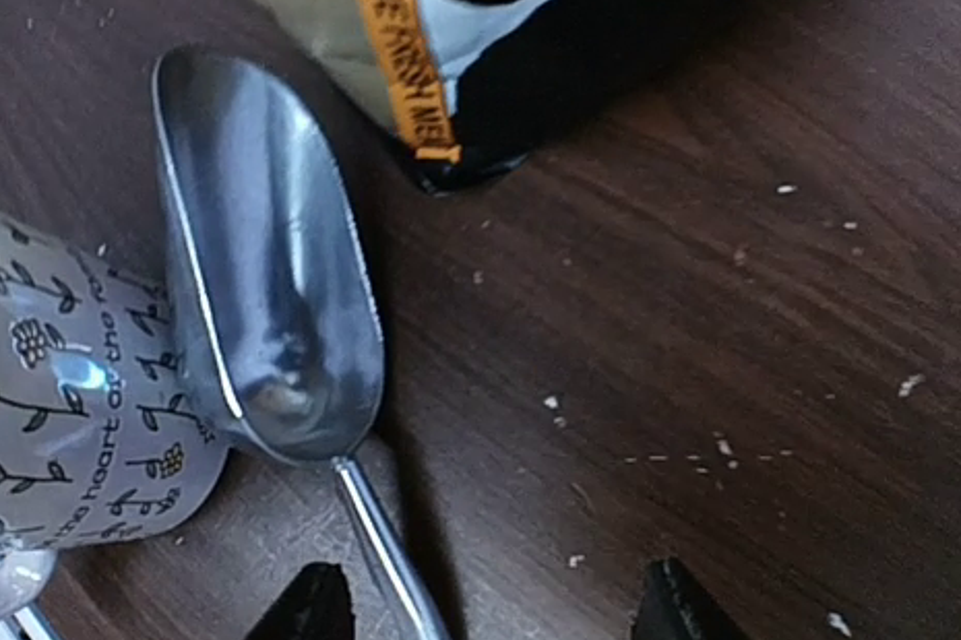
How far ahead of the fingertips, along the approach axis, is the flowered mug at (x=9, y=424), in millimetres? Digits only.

25

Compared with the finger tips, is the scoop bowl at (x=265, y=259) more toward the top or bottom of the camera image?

top

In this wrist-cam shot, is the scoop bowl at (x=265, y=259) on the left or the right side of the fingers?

left

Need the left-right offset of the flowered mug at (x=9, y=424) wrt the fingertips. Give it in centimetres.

10 left

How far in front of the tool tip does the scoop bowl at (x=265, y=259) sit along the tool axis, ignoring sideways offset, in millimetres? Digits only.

94

